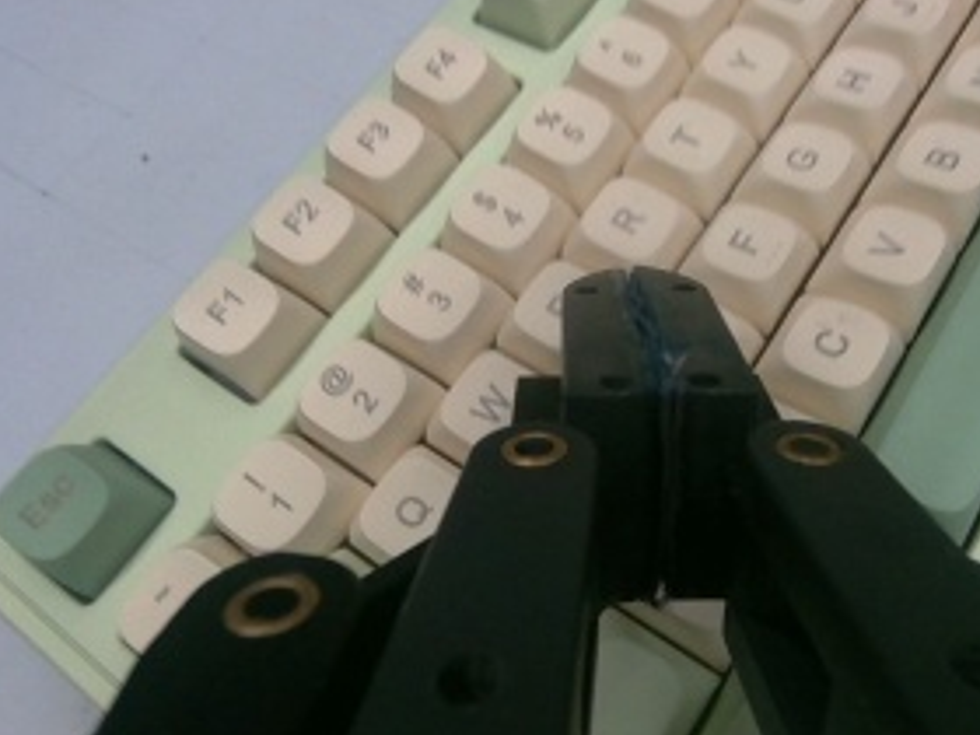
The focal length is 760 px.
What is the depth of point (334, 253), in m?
0.125
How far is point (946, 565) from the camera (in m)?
0.062
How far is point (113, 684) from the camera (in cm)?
10.9
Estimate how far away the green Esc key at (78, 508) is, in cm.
11.2
